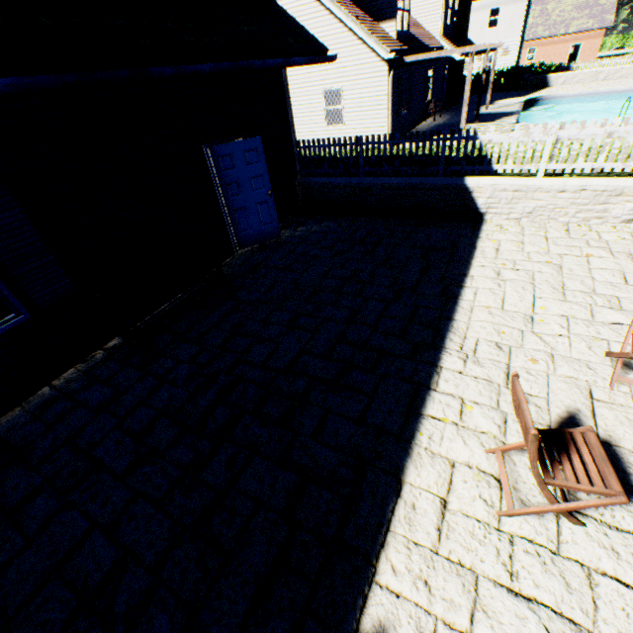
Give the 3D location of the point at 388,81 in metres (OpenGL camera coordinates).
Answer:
(3.01, 9.86, -13.29)

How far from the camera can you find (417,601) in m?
2.25

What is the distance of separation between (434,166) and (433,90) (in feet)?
46.3

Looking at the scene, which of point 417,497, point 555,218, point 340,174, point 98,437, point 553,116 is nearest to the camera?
point 417,497

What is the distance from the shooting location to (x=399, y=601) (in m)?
2.27

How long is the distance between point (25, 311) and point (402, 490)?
16.6ft

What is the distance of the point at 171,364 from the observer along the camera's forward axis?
15.1ft

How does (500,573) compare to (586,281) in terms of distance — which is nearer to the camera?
(500,573)

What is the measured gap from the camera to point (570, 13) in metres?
41.8

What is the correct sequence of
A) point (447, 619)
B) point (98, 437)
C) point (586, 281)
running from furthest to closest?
point (586, 281) > point (98, 437) > point (447, 619)

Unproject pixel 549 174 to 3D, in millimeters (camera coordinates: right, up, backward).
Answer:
(6750, 4113, -9172)

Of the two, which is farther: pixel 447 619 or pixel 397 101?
pixel 397 101

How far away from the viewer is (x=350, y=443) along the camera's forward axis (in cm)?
328

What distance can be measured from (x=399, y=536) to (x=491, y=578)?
26.3 inches

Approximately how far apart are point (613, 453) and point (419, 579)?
83.6 inches

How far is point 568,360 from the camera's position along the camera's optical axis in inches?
148

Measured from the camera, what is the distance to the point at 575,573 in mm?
2268

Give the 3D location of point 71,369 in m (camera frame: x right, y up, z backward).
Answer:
(-3.72, -0.80, -4.81)

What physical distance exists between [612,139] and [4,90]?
1622cm

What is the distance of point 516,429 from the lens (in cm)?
317

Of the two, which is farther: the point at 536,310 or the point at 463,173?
the point at 463,173

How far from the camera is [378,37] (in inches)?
489

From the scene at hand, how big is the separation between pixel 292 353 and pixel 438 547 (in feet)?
8.85
